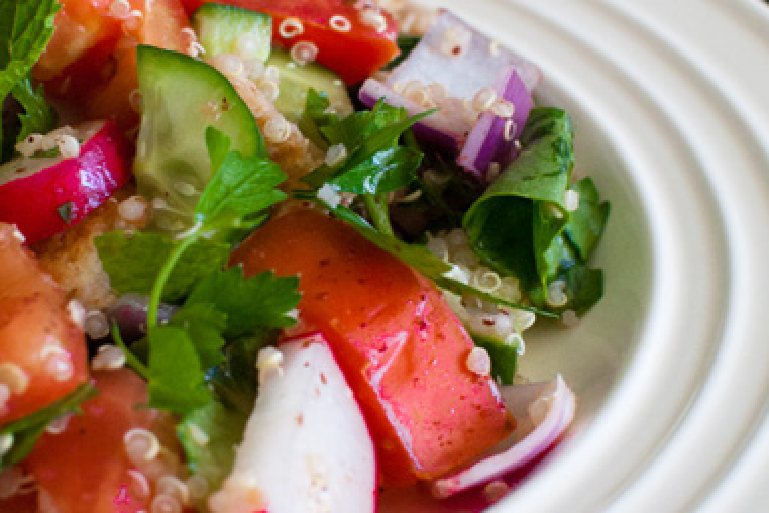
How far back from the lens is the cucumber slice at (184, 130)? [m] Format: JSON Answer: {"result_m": 0.217}
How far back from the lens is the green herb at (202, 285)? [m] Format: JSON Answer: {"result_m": 0.208}
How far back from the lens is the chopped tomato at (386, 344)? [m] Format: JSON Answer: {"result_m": 0.216}
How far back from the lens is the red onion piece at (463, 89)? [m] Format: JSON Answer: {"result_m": 0.253}
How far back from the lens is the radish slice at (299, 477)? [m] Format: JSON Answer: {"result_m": 0.201}
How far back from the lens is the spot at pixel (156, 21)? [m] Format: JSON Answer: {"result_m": 0.229}
